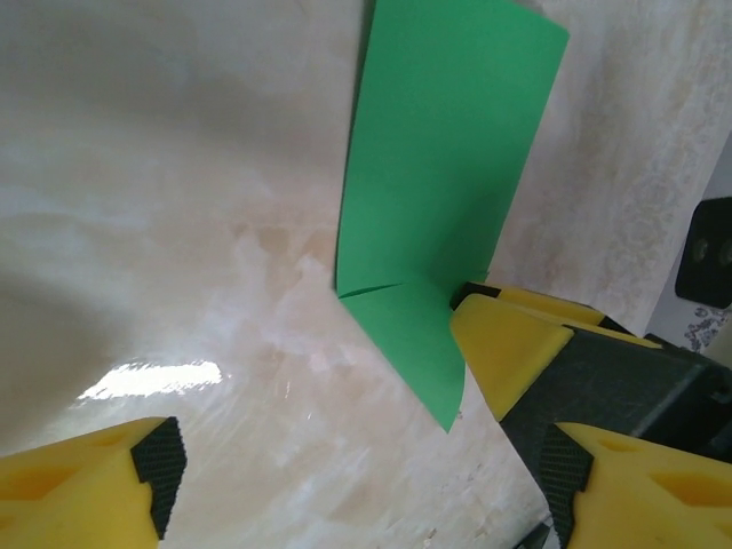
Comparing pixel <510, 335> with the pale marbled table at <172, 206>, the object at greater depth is pixel <510, 335>.
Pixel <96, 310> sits nine centimetres from the camera.
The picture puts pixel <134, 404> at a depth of eleven centimetres.
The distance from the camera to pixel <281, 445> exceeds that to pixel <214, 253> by four centimetres.
